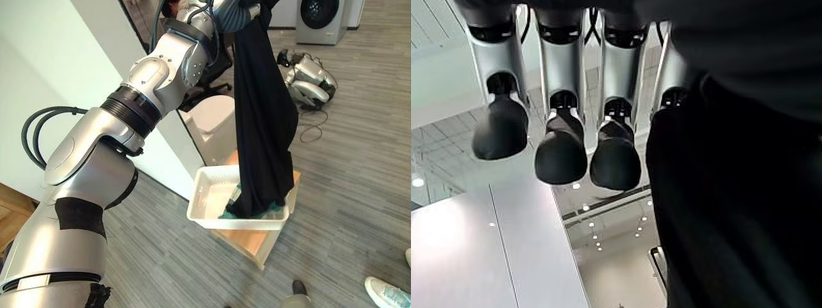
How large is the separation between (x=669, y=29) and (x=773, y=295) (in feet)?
0.22

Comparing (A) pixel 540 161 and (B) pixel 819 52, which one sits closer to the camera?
(B) pixel 819 52

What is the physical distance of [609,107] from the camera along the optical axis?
0.478 ft

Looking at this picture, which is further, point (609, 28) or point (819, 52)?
point (609, 28)

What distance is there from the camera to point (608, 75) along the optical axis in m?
0.13

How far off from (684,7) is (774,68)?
21 mm

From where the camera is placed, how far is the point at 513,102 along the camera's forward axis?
122 millimetres

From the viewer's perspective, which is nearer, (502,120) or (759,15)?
(759,15)

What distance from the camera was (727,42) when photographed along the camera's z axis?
6.5cm

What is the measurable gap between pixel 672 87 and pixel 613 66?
0.04 m

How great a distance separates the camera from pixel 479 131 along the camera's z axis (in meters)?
0.12

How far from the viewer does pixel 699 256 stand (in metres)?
0.07

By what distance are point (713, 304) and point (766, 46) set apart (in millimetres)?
60

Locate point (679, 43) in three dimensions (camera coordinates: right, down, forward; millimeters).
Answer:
(14, -24, 72)

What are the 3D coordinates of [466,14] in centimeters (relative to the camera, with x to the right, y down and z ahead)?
(-4.1, -3.8, 8.9)

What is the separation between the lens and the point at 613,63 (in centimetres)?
12.5

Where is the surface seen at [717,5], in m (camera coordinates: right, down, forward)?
(0.018, -0.026, 0.059)

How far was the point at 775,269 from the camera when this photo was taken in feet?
0.26

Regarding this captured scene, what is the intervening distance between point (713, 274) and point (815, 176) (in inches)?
1.57

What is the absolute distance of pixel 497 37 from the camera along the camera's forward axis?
110 mm

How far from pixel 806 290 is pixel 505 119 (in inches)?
4.07
